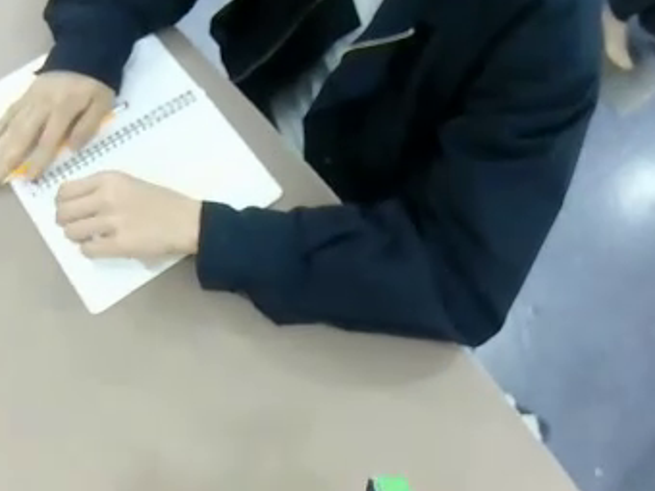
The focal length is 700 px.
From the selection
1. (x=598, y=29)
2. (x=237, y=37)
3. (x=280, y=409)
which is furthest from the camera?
(x=237, y=37)

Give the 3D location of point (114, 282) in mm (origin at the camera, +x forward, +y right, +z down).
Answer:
(606, -189, 31)

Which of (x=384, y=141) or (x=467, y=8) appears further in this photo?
(x=384, y=141)

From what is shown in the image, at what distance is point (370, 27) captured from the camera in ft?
1.975

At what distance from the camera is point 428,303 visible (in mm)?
564

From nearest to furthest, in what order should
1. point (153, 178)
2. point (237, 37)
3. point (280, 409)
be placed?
point (280, 409), point (153, 178), point (237, 37)

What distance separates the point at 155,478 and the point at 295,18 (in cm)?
48.7

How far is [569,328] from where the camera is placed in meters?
1.622

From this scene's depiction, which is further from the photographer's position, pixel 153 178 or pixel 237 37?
pixel 237 37

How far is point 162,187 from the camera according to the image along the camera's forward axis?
0.590 meters

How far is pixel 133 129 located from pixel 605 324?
134.8 cm

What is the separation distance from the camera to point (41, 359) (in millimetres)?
572

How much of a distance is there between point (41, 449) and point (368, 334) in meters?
0.304

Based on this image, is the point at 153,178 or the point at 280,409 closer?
the point at 280,409

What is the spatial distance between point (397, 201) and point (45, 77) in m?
0.351

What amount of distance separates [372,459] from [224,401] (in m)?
0.137

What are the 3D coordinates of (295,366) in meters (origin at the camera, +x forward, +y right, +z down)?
(0.601, -0.027, 0.104)

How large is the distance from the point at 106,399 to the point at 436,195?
0.326 m

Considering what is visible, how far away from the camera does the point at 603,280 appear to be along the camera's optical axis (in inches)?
66.41

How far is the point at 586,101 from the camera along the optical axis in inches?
20.93

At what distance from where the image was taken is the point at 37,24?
0.700 meters

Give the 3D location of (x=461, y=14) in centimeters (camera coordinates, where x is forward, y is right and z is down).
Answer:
(53.8, 11.0, -18.5)

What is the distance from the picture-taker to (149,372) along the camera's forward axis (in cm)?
58.1
